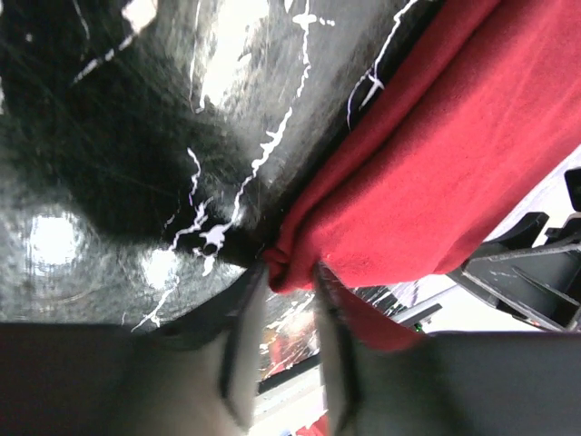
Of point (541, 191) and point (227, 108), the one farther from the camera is point (541, 191).
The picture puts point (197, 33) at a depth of 0.07 meters.
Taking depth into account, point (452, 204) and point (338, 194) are 0.09 meters apart.
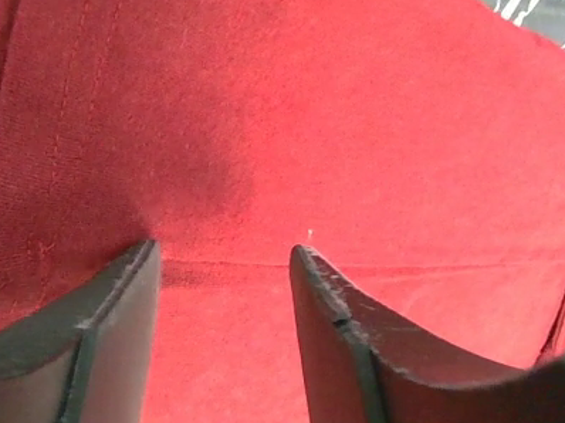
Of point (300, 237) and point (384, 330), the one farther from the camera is point (300, 237).
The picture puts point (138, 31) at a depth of 0.12 meters.
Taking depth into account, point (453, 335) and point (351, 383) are 0.23 meters apart.
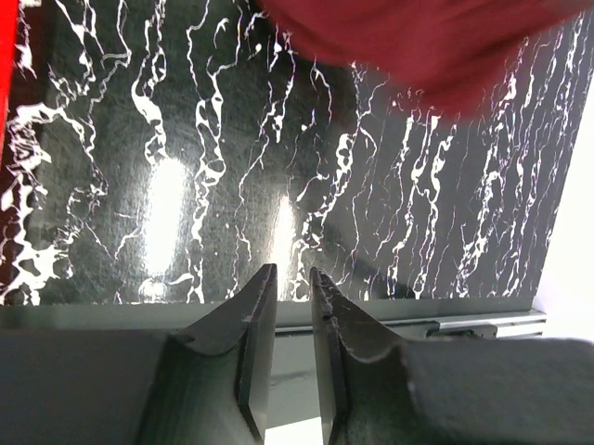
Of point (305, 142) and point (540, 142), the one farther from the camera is point (540, 142).
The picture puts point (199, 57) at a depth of 0.32 meters.
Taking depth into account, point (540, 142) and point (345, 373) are 0.75 meters apart.
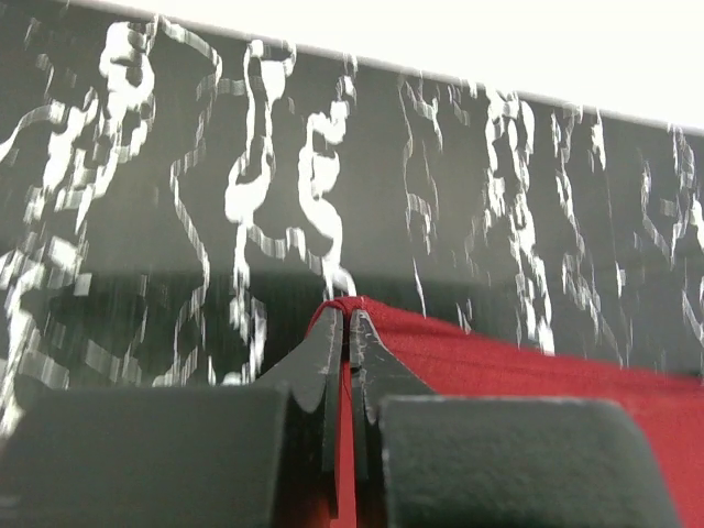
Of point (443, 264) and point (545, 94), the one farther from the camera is point (545, 94).
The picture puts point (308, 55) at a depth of 0.26 meters.
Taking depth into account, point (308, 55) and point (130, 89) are 0.10 meters apart.
